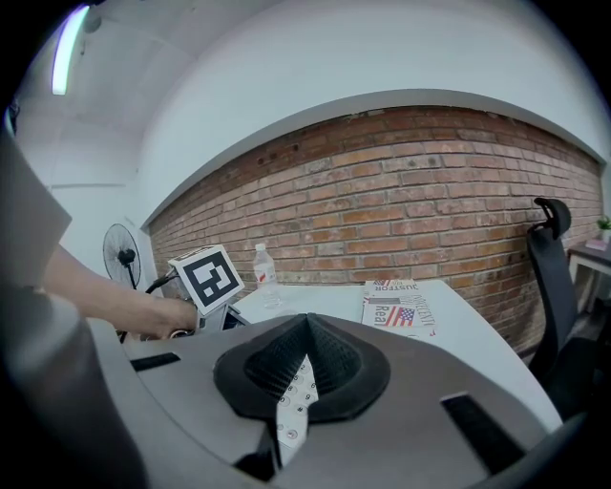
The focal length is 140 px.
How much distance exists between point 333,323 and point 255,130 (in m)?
0.684

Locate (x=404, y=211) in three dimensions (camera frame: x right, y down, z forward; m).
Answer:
(0.361, -0.119, 0.468)

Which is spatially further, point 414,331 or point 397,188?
point 397,188

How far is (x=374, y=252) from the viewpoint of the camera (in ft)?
1.731

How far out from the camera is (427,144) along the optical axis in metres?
0.390

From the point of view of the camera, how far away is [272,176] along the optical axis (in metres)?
0.641

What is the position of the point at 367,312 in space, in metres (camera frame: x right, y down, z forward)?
(0.151, 0.174, 0.327)

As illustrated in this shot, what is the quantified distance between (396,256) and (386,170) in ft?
1.079

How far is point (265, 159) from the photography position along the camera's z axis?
0.641m

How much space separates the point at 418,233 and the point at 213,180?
114.1 cm

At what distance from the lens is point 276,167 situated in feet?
2.057

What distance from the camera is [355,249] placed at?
21.77 inches

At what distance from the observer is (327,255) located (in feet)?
1.961

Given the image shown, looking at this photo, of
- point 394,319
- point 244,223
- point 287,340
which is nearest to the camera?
point 287,340

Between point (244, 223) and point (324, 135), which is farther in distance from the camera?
point (244, 223)

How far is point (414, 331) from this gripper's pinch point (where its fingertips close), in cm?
28.3

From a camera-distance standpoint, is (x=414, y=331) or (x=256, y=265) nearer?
(x=414, y=331)

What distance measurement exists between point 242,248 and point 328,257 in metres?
0.489

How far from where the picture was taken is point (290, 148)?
58.8 centimetres

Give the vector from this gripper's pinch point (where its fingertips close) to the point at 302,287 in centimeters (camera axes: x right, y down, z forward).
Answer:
(-1.3, 14.7, 52.8)

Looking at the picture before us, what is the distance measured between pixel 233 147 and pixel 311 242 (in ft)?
1.866

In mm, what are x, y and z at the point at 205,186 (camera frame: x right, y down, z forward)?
(-692, -390, 835)

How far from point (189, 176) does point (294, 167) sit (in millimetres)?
661

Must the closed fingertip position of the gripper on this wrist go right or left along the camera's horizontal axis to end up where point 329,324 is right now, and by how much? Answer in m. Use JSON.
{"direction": "right", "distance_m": 0.023}

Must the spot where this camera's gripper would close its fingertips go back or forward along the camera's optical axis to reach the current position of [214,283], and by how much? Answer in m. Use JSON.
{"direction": "forward", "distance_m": 0.044}

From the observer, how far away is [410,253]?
47.9 centimetres

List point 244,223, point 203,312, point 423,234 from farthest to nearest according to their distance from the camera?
point 244,223, point 423,234, point 203,312
